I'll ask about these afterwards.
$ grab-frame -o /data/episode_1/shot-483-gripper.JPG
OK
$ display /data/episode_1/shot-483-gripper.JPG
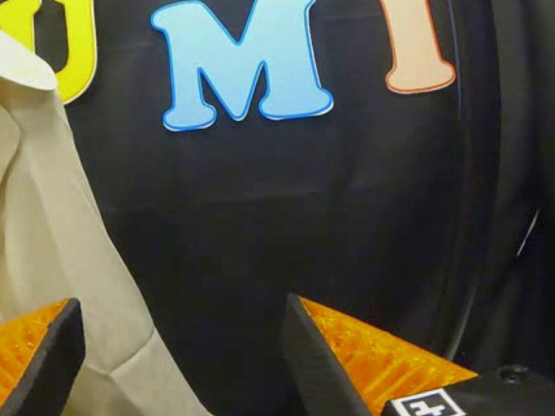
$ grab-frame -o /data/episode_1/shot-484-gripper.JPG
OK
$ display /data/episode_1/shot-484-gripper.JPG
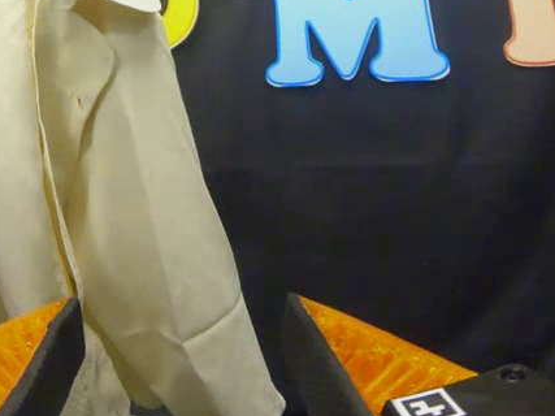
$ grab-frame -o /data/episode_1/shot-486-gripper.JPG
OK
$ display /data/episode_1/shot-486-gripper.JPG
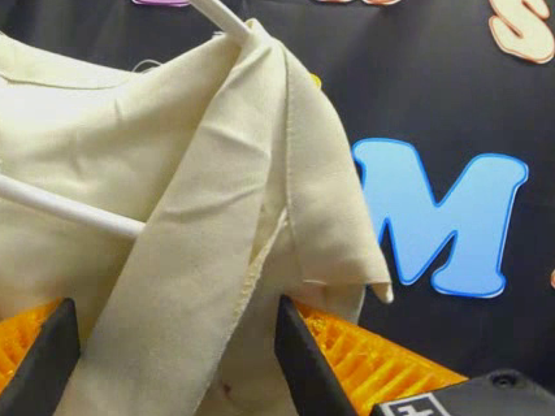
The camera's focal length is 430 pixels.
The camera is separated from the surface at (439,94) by 76.4 cm.
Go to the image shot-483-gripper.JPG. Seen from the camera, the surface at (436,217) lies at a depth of 95.4 cm.
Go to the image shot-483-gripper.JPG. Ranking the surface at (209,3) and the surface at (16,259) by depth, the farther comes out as the surface at (209,3).
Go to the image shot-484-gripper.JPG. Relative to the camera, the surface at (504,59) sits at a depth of 70.7 cm.
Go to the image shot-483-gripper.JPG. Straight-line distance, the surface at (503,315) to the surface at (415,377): 112.4 cm.
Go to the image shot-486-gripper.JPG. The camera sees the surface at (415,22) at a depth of 79.1 cm.
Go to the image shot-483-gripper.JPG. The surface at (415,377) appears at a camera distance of 10.5 cm.
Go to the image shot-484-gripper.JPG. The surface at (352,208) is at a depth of 86.8 cm.
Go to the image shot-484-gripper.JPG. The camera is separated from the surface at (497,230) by 85.1 cm.
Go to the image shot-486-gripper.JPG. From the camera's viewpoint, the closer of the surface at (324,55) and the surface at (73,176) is the surface at (73,176).
